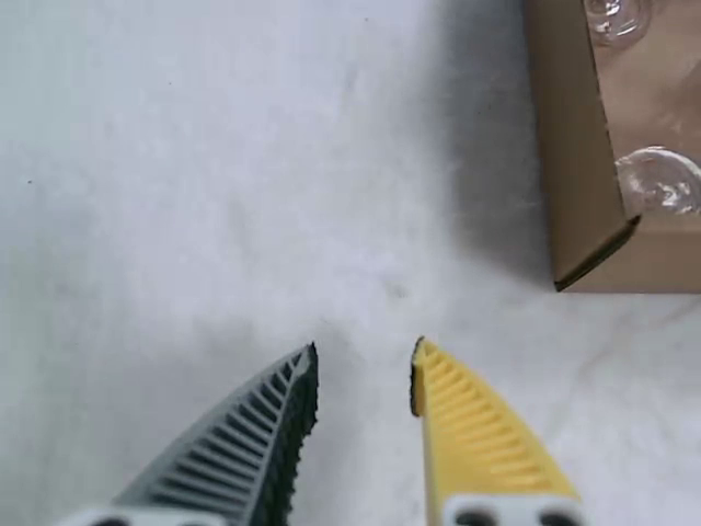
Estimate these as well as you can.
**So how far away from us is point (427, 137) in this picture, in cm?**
16.4 cm

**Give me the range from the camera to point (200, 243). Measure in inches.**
6.2 in

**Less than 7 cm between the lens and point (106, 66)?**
no

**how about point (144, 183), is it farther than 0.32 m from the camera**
no

